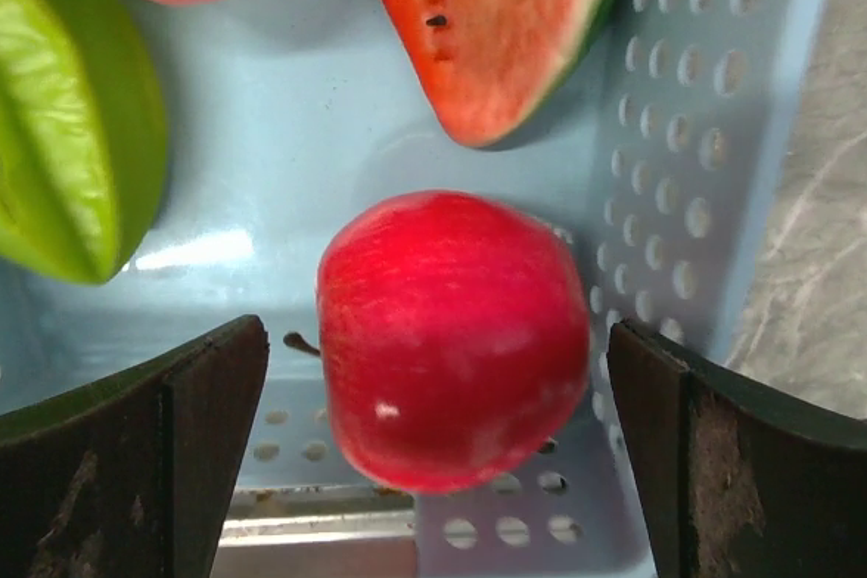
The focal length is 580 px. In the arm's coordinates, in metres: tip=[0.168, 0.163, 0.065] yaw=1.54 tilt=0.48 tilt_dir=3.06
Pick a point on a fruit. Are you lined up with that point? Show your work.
Fruit: pixel (453, 316)
Going straight down, the gripper lands at: (447, 325)
Offset right in the image ≈ 0.002 m
Offset up in the image ≈ 0.009 m
Image right, in the arm's axes = (cos(yaw), sin(yaw)) = (cos(1.54), sin(1.54)) = (0.031, 1.000)
Image up, in the arm's axes = (-sin(yaw), cos(yaw)) = (-1.000, 0.031)
Move = offset right · image right + offset up · image up = 0.002 · (0.031, 1.000) + 0.009 · (-1.000, 0.031) = (-0.009, 0.002) m
Goal = tip + move = (0.168, 0.163) + (-0.009, 0.002) = (0.159, 0.165) m
Length of the move = √((-0.009)² + 0.002²) = 0.009 m
Lined up (within 0.02 m)? 0.009 < 0.02, so yes
